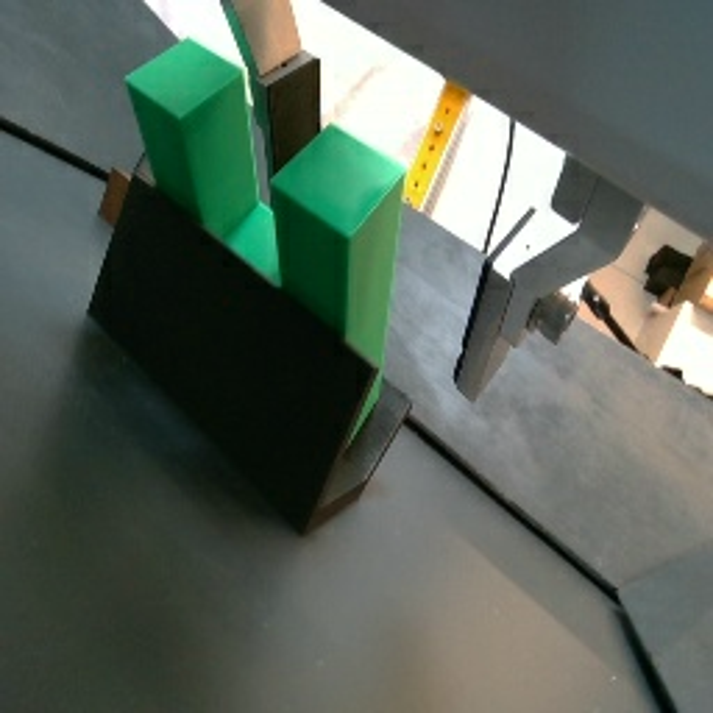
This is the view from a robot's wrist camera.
depth reading for point (123, 121): 48.8 centimeters.
3D dist point (123, 121) to point (396, 112): 34.7 centimeters.
deeper of point (505, 633) and point (622, 502): Point (622, 502).
point (291, 566)-point (516, 516) closer to camera: Point (291, 566).
nearer of point (121, 441) and point (396, 112): Point (121, 441).
point (121, 441) → point (516, 516) length: 29.9 centimeters.
